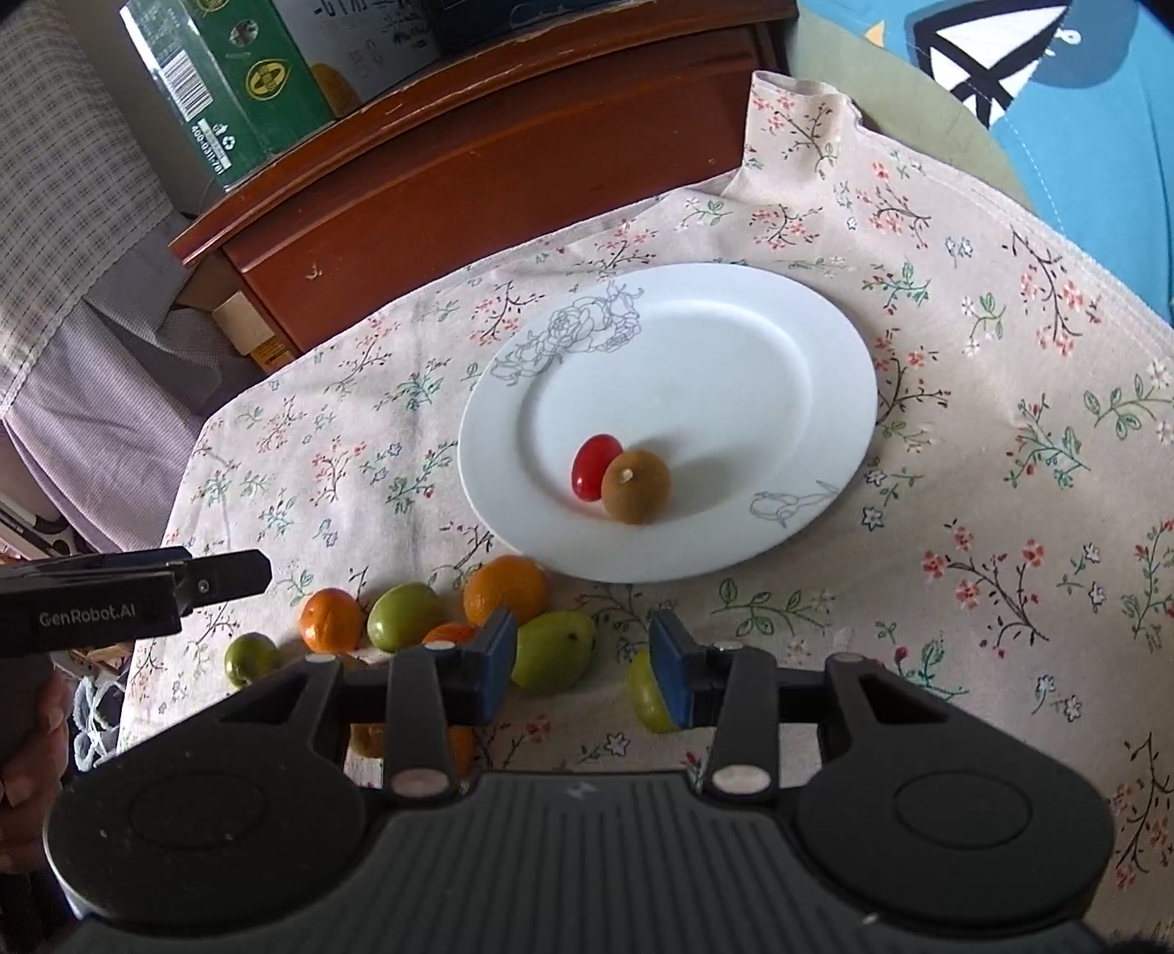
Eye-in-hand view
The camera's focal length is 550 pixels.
**Question:** I'm curious how wide the small brown fruit is. Roughly is fine.
**Answer:** 0.03 m.

**Question:** Given the small brown fruit and the white plate, return the one farther from the camera.
**Answer:** The white plate.

**Question:** What's the distance to the red cherry tomato from the camera position? Roughly is fine.
**Answer:** 0.23 m.

